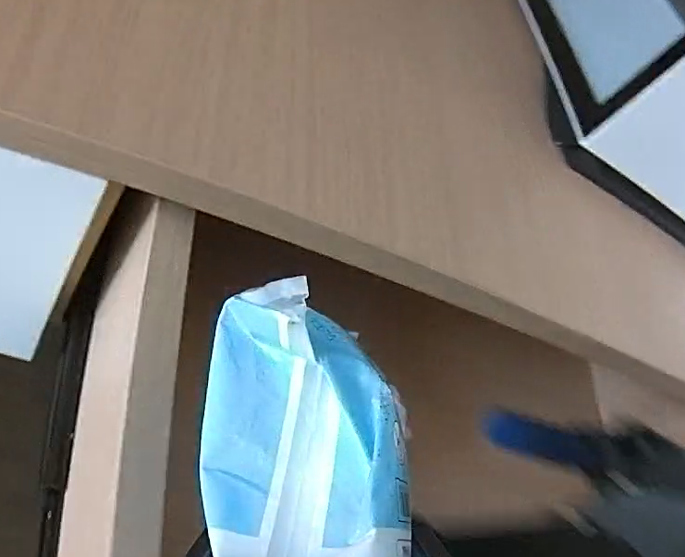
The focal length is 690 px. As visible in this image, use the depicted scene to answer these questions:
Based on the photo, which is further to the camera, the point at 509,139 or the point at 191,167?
the point at 509,139

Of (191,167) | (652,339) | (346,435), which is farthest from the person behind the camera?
(652,339)

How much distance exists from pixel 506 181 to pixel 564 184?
0.216ft

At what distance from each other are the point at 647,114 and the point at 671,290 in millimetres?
125

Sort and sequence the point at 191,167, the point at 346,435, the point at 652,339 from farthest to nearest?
the point at 652,339 → the point at 191,167 → the point at 346,435

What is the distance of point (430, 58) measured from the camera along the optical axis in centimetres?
39.8

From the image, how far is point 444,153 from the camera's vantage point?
34.6 cm

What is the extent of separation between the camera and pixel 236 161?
256 millimetres

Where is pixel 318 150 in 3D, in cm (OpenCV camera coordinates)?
(-1.0, -5.4, 28.8)

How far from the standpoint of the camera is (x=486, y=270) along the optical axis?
31.3 cm

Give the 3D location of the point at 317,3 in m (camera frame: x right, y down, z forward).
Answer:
(-0.012, -0.153, 0.361)

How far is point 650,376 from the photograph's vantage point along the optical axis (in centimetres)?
37.0

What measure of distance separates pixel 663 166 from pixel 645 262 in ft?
0.215

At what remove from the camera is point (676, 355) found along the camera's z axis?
0.390 meters

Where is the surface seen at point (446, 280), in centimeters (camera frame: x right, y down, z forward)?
(4.5, 0.0, 29.6)

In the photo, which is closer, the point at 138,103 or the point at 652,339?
the point at 138,103

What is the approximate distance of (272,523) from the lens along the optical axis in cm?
11.3

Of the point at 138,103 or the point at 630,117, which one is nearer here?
the point at 138,103

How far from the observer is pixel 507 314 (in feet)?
1.037

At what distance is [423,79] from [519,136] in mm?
73

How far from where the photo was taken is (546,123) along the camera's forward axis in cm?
44.8

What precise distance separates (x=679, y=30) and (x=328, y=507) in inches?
14.53
